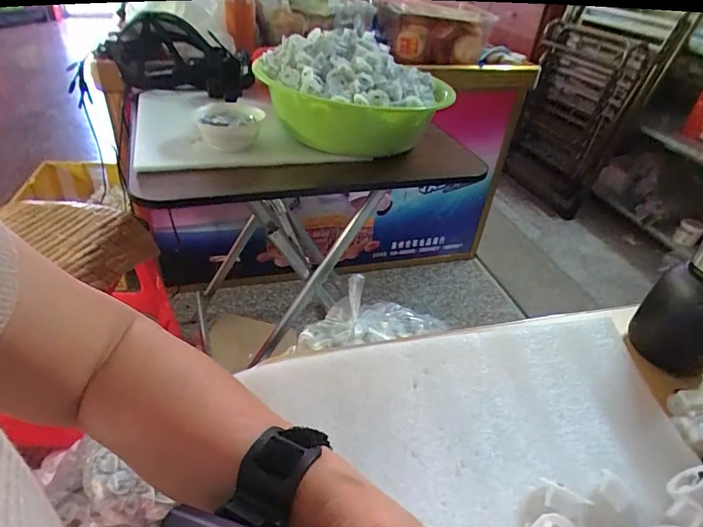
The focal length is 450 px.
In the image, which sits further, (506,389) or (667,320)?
(667,320)

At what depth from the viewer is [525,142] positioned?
2121 mm

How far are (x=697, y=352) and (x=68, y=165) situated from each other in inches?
75.00

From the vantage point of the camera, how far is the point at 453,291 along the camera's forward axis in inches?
63.13

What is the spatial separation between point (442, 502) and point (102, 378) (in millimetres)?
233

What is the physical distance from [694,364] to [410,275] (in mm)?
1243

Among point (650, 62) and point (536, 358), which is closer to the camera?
point (536, 358)

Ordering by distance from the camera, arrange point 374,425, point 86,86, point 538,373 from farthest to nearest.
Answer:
1. point 86,86
2. point 538,373
3. point 374,425

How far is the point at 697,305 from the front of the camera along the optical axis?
399 mm

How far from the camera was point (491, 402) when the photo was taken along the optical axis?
352 mm

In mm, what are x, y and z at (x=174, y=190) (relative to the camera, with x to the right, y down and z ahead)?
(-335, -139, 861)

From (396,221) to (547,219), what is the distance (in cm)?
85.9

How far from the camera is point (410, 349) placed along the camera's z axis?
1.219ft

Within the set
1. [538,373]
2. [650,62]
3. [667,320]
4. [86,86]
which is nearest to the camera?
[538,373]

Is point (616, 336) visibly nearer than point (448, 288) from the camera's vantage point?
Yes

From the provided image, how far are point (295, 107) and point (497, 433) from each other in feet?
1.825

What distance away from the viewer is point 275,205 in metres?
1.164

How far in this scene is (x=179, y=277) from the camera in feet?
4.561

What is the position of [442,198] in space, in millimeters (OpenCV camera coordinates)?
(298, -213, 1493)

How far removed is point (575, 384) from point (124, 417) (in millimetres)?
335

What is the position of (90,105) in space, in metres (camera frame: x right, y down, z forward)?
(-0.706, -0.426, 1.227)

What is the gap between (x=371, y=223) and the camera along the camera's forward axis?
4.976 ft

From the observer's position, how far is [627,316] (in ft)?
1.553
